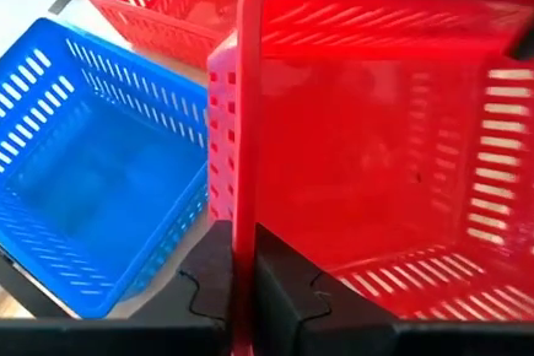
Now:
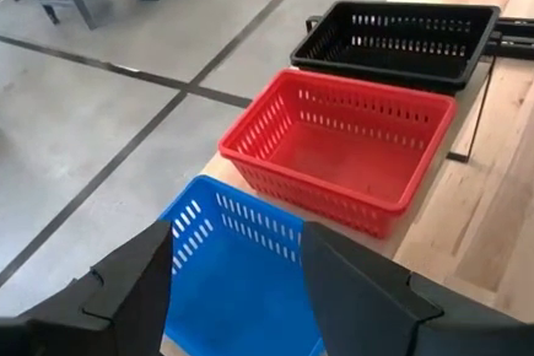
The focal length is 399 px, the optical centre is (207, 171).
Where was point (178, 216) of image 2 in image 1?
[15, 70]
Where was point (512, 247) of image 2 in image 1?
hidden
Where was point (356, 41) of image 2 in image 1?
out of view
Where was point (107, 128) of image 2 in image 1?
out of view
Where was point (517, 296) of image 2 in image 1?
hidden
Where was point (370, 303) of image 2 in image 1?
on the gripper
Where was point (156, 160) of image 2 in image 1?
hidden
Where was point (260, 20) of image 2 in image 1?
out of view
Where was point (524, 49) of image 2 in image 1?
out of view
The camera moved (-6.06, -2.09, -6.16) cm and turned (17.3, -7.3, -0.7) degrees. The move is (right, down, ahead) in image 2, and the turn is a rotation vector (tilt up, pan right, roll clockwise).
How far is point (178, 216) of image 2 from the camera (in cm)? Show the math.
Match in image 1: (15, 70)
Lens distortion: small
Without the rotation = (15, 70) rotated by (-17.3, 7.3, 0.7) degrees = (79, 193)
Shift in x = 79 - 178 = -99 px
Pixels from centre = 79 - 207 = -128 px
Depth = (focal length · move right - pixels from centre · move ahead) / shift = (399 · (-6.06) - (-128) · (-6.16)) / (-99) = (-2417.94 - 788.48) / (-99) = -3206.42 / (-99) = 32.4 cm
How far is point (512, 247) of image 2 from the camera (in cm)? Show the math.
Match in image 1: hidden, so can't triangulate
Depth by eye ≈ 41.5 cm
